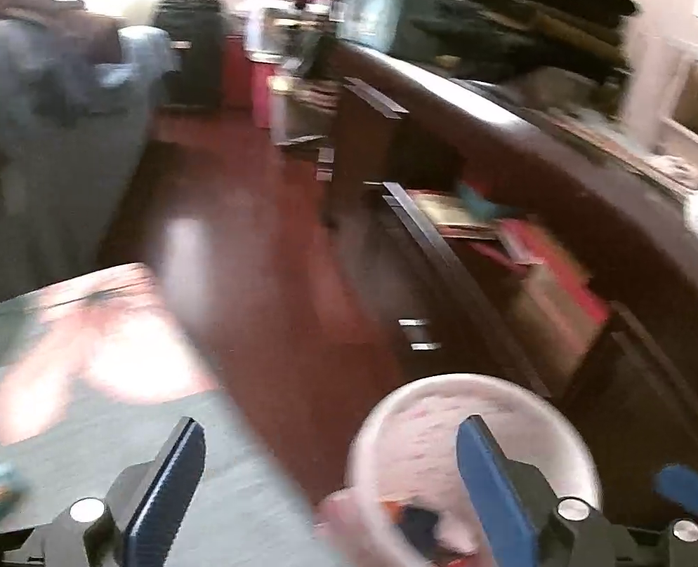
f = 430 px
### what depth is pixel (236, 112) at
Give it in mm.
2544 mm.

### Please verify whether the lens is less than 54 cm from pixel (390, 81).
No.

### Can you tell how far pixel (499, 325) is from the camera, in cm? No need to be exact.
59 cm.

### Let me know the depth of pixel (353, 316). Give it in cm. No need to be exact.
116 cm.

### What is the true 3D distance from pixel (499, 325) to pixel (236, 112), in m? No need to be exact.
2.46 m.

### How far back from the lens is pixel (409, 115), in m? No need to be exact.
0.82 m.

